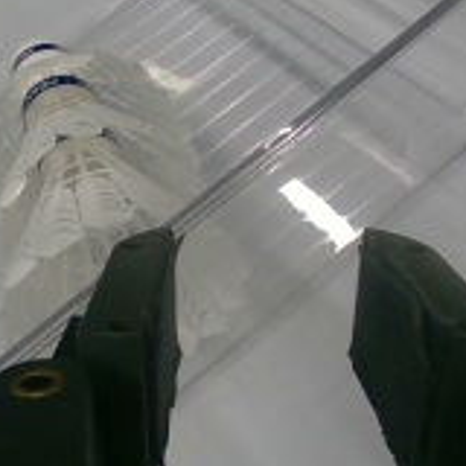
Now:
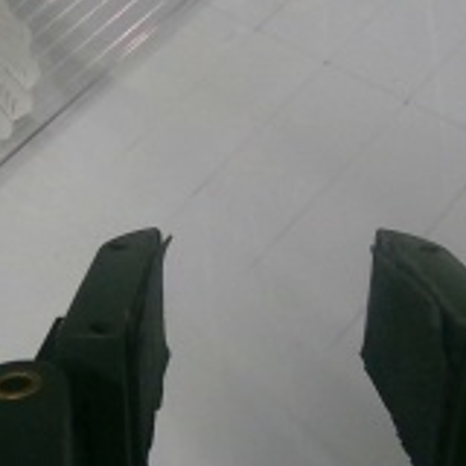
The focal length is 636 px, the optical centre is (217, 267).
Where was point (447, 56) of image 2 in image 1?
out of view
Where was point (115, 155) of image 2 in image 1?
[315, 398]
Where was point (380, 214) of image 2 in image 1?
out of view
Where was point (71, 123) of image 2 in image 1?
[260, 339]
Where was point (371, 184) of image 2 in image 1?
out of view
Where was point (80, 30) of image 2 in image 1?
[268, 210]
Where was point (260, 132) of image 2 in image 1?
out of view
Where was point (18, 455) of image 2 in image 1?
on the gripper
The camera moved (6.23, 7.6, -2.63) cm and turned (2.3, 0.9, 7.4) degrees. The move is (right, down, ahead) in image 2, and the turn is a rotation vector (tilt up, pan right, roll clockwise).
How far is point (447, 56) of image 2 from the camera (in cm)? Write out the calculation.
In image 1: out of view, so can't triangulate
Depth ≈ 19.2 cm
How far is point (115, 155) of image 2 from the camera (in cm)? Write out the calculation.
In image 1: (315, 398)
Lens distortion: small
Without the rotation = (315, 398) rotated by (-2.3, -0.9, -7.4) degrees = (323, 411)
Disparity in y = 411 - 155 = 256 px
Pixels from centre = 411 - 267 = 144 px
Depth = (focal length * move down - pixels from centre * move ahead) / disparity = (636 * 7.6 - 144 * (-2.63)) / 256 = (4833.6 - (-378.72)) / 256 = 5212.32 / 256 = 20.4 cm
